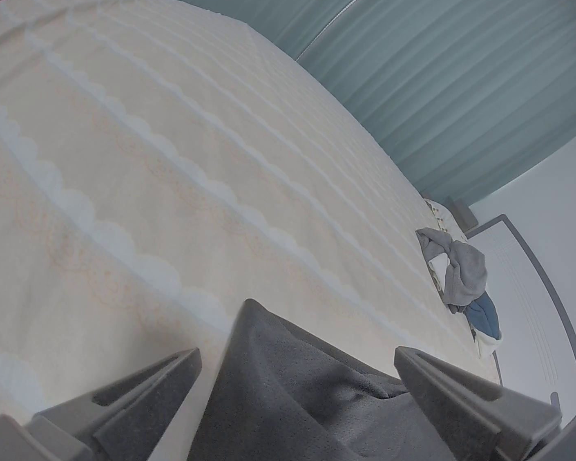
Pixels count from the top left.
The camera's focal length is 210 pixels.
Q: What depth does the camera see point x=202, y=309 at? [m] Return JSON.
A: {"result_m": 0.100}
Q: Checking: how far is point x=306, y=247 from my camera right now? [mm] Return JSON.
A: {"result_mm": 180}
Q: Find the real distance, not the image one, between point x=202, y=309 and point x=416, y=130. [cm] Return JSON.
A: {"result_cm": 163.2}
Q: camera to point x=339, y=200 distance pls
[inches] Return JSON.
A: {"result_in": 10.9}
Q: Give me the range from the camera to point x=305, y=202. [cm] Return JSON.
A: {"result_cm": 21.9}
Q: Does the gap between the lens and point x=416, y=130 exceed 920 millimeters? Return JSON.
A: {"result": true}
